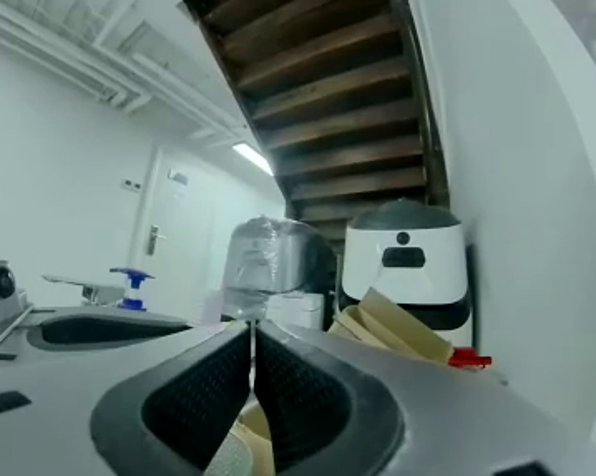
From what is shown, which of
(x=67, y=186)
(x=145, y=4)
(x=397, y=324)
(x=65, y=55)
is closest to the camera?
(x=397, y=324)

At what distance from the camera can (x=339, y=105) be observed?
150.9 cm

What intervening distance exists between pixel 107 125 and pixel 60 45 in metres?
0.843

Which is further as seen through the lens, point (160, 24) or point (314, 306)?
point (160, 24)

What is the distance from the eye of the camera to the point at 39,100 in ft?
3.803

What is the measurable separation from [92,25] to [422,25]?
2.366m

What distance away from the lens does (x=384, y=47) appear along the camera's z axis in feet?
3.834

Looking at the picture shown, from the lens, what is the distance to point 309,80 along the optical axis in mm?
1449

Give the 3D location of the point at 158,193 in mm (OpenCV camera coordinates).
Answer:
(-1414, -434, 2286)

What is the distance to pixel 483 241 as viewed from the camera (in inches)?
36.00

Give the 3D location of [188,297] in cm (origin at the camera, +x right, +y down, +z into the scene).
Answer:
(-120.3, 70.2, 265.9)

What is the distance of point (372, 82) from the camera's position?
1286 mm

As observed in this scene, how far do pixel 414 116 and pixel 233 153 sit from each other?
251.6cm

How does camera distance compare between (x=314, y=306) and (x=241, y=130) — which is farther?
(x=241, y=130)

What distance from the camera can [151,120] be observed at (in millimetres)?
2131

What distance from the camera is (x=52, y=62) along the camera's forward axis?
3.605ft

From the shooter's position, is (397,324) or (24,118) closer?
(397,324)

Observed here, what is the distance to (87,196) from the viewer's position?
5.420 ft

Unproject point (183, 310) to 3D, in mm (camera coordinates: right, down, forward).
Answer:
(-1235, 843, 2596)

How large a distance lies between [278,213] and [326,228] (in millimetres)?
2137

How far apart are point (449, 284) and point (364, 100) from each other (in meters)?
1.182

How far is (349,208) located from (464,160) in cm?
103.2

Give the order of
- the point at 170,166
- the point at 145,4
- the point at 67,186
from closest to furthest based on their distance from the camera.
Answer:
the point at 145,4 < the point at 67,186 < the point at 170,166
